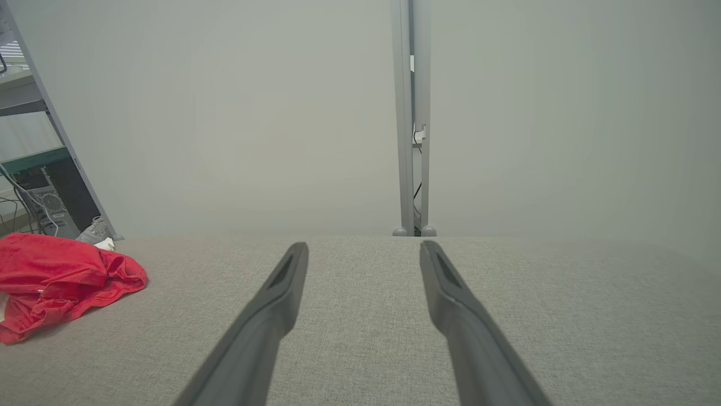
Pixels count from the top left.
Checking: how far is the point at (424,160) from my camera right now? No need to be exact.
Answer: ~26 in.
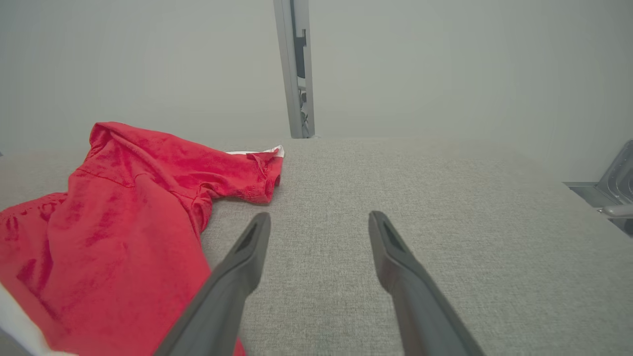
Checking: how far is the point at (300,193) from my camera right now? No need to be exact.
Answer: ~10 in.
